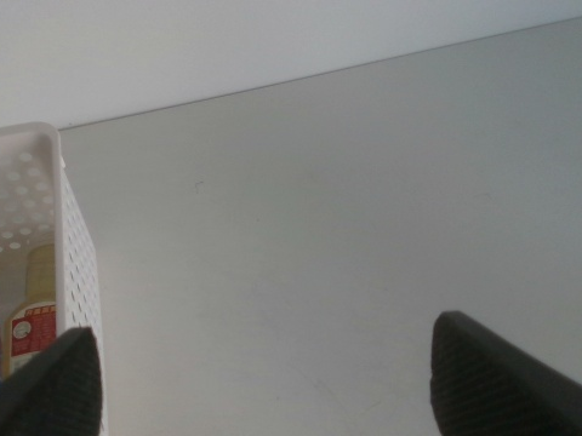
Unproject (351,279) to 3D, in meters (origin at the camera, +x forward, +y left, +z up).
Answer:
(0.464, -0.050, -0.051)

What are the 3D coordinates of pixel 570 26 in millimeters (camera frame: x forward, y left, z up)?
(647, -315, 218)

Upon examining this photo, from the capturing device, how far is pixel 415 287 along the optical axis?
1.505ft

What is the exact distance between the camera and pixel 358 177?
1.723ft

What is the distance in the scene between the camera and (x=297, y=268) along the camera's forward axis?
0.471 meters

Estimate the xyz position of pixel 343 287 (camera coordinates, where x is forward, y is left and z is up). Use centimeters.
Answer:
(46.0, -4.4, -5.8)

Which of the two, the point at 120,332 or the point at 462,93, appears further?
the point at 462,93

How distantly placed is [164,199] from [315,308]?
18.1 cm

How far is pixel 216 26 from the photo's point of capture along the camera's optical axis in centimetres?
52.7

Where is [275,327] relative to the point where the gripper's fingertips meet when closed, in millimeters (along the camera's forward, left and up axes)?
(320, 8, -57)

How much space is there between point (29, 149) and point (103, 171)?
15.3cm

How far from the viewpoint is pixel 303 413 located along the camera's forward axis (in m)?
0.401

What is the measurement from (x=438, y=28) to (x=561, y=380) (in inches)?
23.30

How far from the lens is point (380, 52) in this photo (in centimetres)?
62.0

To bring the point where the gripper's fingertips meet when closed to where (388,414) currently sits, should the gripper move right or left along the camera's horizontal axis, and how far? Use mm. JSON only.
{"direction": "right", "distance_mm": 74}

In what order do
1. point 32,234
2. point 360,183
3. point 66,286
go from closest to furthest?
point 66,286 < point 32,234 < point 360,183

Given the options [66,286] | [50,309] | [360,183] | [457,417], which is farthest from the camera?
[360,183]

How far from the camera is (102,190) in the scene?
523 millimetres

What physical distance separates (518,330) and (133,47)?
417 millimetres

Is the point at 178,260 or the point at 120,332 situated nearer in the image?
the point at 120,332

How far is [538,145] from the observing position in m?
0.543

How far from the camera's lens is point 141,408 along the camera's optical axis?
15.82 inches

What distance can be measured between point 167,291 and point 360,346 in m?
0.165

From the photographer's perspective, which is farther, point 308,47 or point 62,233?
point 308,47

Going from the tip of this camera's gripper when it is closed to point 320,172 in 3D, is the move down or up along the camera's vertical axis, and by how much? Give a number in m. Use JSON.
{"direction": "up", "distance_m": 0.075}

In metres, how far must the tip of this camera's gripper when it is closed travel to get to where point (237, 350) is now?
0.320

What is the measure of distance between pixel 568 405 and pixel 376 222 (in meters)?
0.416
